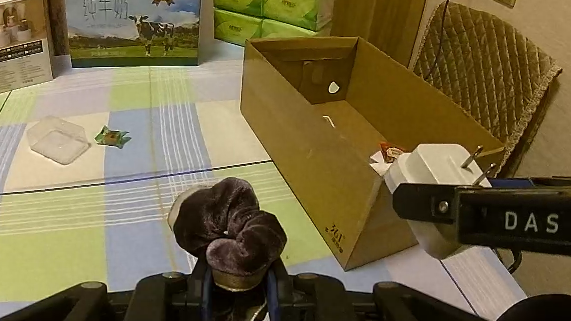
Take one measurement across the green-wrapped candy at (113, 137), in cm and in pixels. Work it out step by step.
True span: about 4.9 cm
Opposite edges: (97, 134), (129, 140)
Apparent span = sqrt((129 - 97)^2 + (140 - 134)^2) = 33 px
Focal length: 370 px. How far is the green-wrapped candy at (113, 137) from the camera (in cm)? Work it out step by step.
Distance from the camera = focal length * true span / apparent span = 370 * 4.9 / 33 = 54.9 cm
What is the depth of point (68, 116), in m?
0.58
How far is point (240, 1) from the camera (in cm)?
78.1
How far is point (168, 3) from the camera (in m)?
0.66
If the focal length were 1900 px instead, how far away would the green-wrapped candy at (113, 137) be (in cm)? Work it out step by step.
Distance from the camera = focal length * true span / apparent span = 1900 * 4.9 / 33 = 282.1 cm
